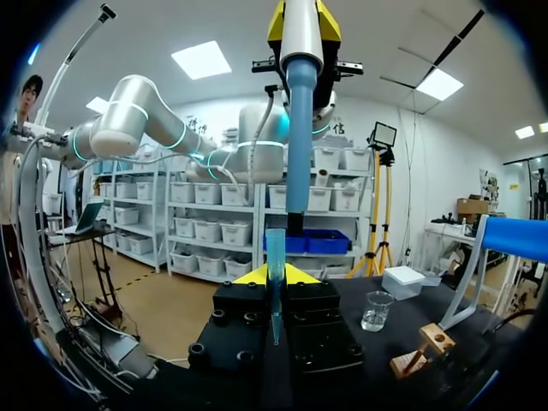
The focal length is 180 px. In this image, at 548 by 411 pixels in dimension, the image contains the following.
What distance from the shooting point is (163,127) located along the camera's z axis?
395mm

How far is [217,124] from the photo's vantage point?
95.08 inches

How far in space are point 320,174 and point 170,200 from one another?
178.1 centimetres

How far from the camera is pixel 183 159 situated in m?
1.91

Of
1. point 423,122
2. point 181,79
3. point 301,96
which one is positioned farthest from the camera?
point 423,122

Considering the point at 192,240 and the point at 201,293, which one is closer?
the point at 201,293

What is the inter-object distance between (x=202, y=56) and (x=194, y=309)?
103.34 inches

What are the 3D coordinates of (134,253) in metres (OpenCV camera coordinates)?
(-2.207, 0.823, 2.058)

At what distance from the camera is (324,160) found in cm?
179.0

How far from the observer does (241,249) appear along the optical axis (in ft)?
5.90

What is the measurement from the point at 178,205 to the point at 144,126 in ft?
5.94

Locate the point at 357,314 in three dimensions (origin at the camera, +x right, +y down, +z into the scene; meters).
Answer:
(0.207, 0.298, 0.366)

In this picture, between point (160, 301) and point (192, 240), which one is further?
point (192, 240)

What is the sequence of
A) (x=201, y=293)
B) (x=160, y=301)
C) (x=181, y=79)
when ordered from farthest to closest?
(x=181, y=79)
(x=201, y=293)
(x=160, y=301)

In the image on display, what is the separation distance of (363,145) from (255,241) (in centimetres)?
186.9

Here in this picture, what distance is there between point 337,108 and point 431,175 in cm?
183.2

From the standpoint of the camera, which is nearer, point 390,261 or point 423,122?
point 390,261

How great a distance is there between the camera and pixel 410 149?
6.939ft

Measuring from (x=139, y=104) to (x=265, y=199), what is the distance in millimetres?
1639

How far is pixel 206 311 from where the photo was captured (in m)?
1.33

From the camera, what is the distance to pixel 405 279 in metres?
0.40

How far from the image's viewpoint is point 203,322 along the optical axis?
1.16m

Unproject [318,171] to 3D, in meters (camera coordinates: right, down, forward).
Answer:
(0.396, -0.276, 1.728)
